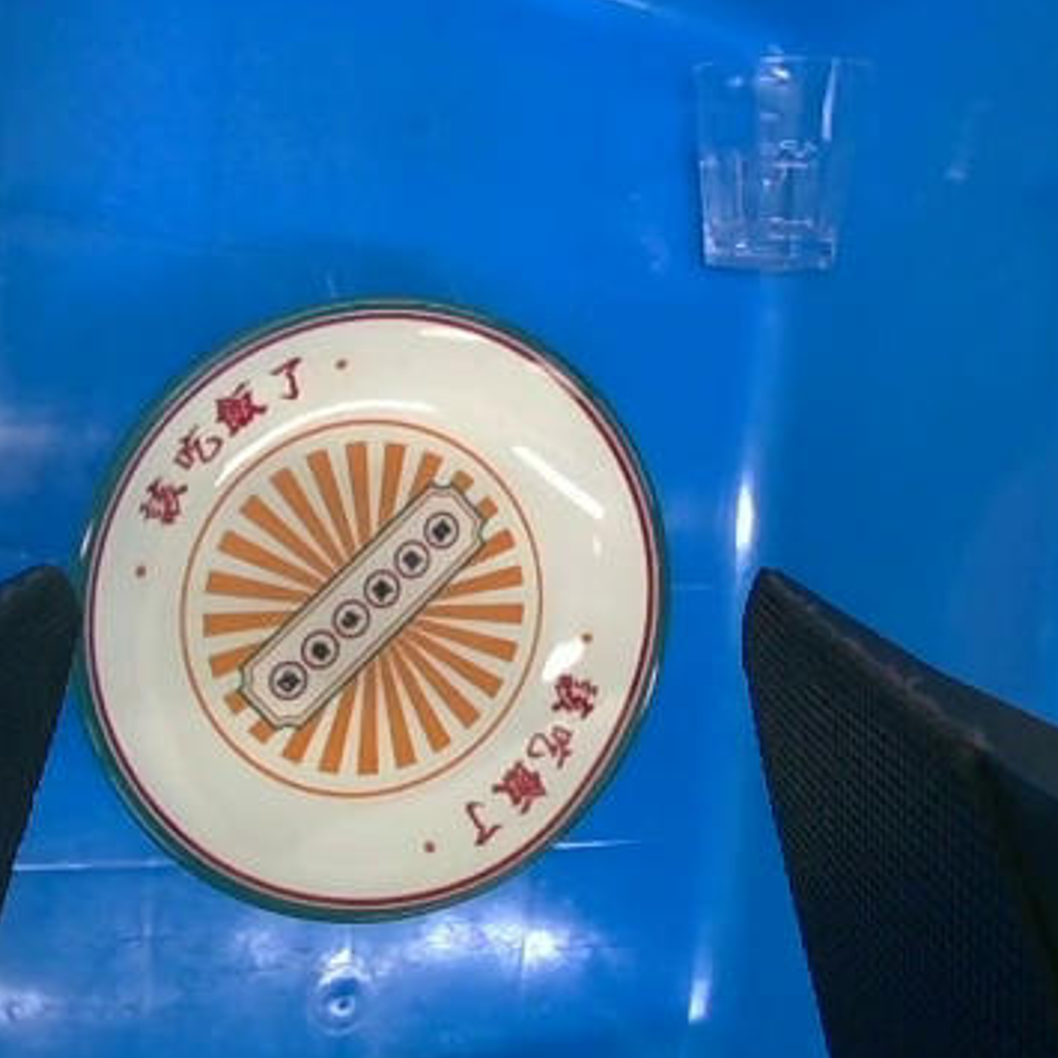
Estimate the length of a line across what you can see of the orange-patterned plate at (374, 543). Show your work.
Real size ≈ 19.4 cm
Edges: (372, 305), (372, 913)
Size in pixels = 913 − 305 = 608 px
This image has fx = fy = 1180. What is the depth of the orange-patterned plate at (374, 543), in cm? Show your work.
Distance from the camera = focal length × real size / size in pixels = 1180 × 19.4 / 608 = 37.7 cm
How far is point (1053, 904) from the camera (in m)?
0.072
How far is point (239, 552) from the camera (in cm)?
36.9
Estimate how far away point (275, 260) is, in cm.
39.2
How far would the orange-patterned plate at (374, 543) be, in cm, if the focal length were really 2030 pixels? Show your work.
Distance from the camera = focal length × real size / size in pixels = 2030 × 19.4 / 608 = 64.8 cm
